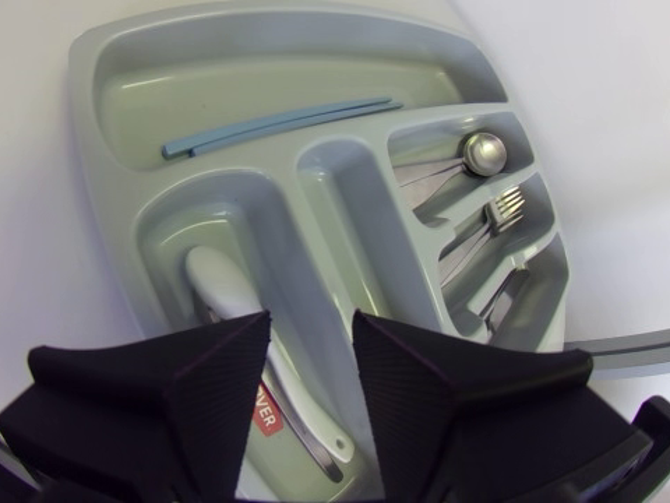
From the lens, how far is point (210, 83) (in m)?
0.145

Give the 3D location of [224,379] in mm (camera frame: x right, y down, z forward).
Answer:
(-25, 30, 66)

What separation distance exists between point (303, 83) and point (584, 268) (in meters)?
0.679

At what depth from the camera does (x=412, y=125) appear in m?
0.159

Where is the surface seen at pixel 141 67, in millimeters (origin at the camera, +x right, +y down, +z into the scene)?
(-94, -90, 115)

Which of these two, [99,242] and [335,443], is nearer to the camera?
[99,242]

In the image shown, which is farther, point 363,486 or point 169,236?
point 363,486

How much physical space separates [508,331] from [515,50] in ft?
1.637

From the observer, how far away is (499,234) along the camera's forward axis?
273 millimetres

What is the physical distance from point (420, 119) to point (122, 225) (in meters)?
0.157

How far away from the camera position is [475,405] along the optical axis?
0.041 meters

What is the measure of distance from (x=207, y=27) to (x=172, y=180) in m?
0.086

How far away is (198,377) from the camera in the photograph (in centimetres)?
5.2

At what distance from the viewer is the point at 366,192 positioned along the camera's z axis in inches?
5.91

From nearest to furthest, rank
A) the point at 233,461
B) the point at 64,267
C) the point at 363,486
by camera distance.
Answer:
1. the point at 233,461
2. the point at 64,267
3. the point at 363,486

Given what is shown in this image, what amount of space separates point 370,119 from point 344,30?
3.28 inches

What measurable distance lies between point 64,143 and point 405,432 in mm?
171

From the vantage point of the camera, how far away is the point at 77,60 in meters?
0.079

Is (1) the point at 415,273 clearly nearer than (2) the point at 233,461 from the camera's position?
No

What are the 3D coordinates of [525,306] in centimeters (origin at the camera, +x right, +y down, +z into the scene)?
(18.5, 5.5, 26.6)

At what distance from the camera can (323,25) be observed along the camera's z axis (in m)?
0.157

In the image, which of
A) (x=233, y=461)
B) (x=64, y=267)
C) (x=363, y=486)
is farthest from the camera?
(x=363, y=486)

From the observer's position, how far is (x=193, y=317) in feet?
0.400
